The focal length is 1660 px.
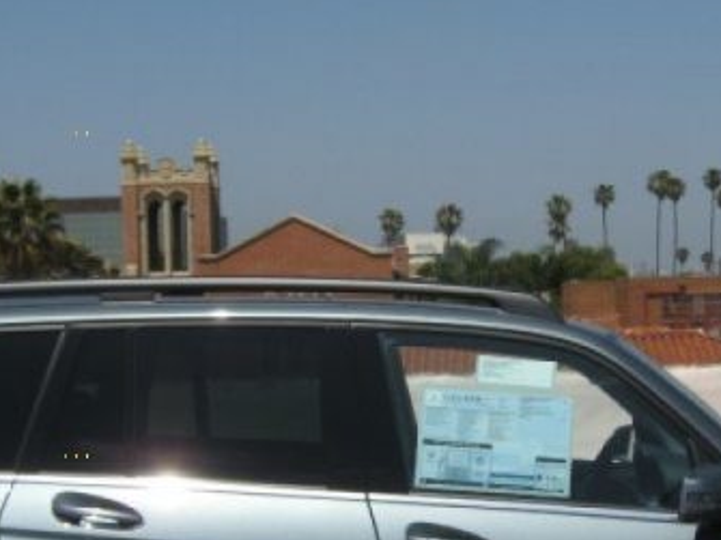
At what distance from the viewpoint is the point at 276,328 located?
4920 millimetres

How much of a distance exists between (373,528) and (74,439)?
0.92 m

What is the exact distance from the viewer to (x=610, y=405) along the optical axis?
5.11 m

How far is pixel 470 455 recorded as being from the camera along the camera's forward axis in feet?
15.6

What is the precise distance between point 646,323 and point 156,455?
5921cm

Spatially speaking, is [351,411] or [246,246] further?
[246,246]

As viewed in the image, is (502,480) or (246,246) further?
(246,246)

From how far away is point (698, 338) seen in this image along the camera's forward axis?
3488 cm

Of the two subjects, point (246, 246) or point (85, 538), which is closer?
point (85, 538)

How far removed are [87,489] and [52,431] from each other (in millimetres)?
230

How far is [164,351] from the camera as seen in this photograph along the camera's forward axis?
4.91m

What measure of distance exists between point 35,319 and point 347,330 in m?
0.93

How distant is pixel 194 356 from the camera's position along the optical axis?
4.91 m

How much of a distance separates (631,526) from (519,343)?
2.12ft

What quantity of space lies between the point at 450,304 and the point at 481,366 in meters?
0.28

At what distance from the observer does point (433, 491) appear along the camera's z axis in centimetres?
467

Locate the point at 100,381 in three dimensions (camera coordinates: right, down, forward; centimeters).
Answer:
(-76, 33, 490)

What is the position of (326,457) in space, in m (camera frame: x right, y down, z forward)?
(-0.10, 0.53, 4.73)

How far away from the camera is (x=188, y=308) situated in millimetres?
4983

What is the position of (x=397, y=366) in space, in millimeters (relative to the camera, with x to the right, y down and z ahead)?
(109, 287, 4902)

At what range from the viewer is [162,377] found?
4.89 metres
